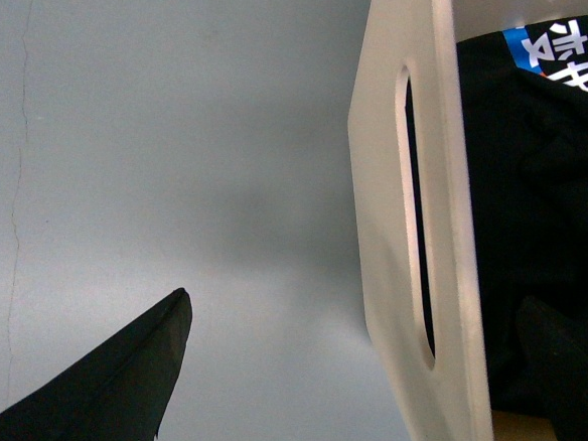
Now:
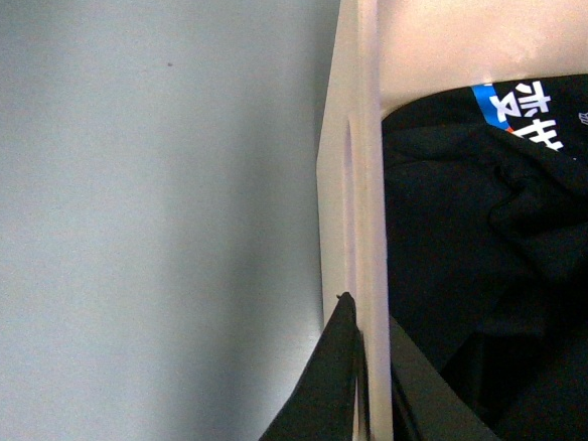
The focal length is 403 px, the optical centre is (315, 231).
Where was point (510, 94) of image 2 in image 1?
[544, 36]
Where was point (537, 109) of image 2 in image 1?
[572, 51]
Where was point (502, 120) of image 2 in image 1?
[535, 65]
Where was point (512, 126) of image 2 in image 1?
[545, 71]
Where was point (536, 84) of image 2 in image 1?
[572, 23]
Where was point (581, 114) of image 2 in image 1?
out of view
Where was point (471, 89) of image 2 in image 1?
[502, 33]
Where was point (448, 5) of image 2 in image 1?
out of view
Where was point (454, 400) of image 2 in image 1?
on the gripper
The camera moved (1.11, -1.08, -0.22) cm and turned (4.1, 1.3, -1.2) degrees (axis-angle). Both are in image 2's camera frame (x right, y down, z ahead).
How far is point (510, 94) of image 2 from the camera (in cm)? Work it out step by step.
In image 1: (544, 36)
Lens distortion: small
Corrected for the turn = (544, 36) rotated by (-4.1, -1.3, 1.2) degrees = (529, 77)
Disparity in x = 529 - 510 = 19 px
Pixels from centre = 529 - 315 = 214 px
Depth = (focal length * move right - pixels from centre * move ahead) / disparity = (403 * 1.11 - 214 * (-0.22)) / 19 = (447.33 - (-47.08)) / 19 = 494.41 / 19 = 26.0 cm
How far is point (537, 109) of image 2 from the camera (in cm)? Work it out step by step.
In image 1: (572, 51)
Lens distortion: small
Corrected for the turn = (572, 51) rotated by (-4.1, -1.3, 1.2) degrees = (556, 92)
Disparity in x = 556 - 537 = 19 px
Pixels from centre = 556 - 315 = 241 px
Depth = (focal length * move right - pixels from centre * move ahead) / disparity = (403 * 1.11 - 241 * (-0.22)) / 19 = (447.33 - (-53.02)) / 19 = 500.35 / 19 = 26.3 cm
